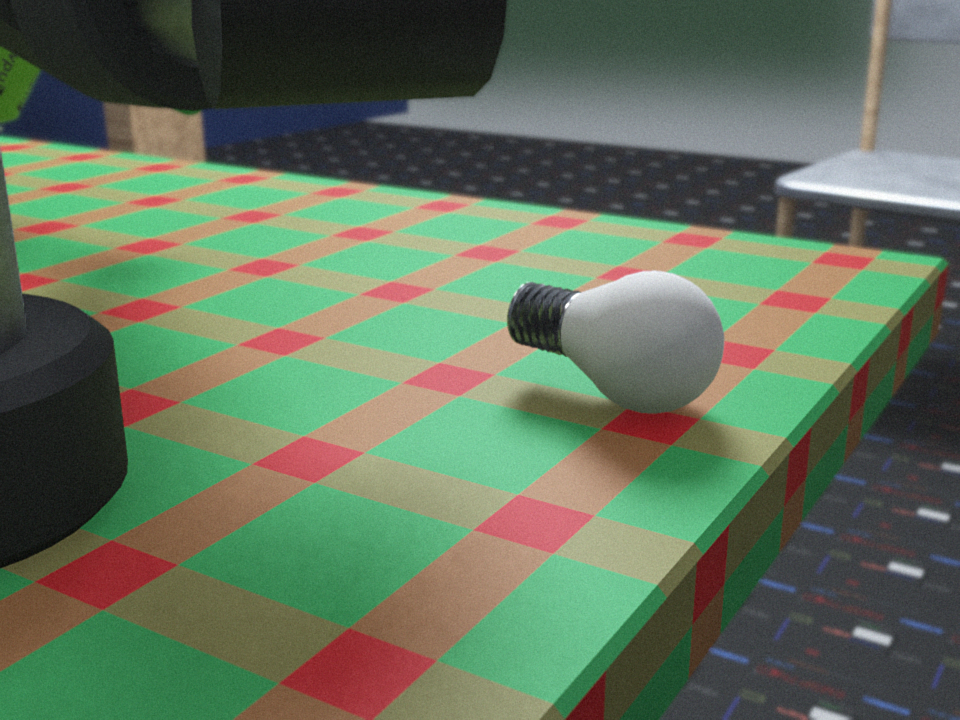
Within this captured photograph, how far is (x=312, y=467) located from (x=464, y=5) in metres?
0.105

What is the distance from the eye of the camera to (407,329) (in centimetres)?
33.4

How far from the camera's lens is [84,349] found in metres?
0.217

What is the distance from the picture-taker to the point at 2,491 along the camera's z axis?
7.86 inches

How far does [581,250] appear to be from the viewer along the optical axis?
1.373 ft

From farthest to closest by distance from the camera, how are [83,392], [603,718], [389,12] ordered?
1. [389,12]
2. [83,392]
3. [603,718]

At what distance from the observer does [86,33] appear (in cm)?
29.9

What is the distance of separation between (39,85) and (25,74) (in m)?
4.228

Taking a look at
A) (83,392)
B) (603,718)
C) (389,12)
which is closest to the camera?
(603,718)

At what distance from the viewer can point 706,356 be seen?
259 mm

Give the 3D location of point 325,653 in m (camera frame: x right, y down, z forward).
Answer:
(-0.025, 0.047, 0.182)

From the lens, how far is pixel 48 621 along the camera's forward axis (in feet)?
0.627

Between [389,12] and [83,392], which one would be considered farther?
[389,12]

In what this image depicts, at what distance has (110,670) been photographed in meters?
0.178

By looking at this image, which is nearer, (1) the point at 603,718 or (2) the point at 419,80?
(1) the point at 603,718

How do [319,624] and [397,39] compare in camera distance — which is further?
[397,39]

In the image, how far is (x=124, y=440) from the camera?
0.774 feet

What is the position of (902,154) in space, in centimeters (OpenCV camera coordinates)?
(82.9, -40.3, 223.6)

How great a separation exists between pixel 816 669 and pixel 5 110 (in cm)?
124.0

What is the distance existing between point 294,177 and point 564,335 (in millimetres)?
304

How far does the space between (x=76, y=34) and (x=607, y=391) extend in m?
0.169

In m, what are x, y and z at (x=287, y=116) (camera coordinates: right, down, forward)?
(-0.902, -1.141, 5.339)
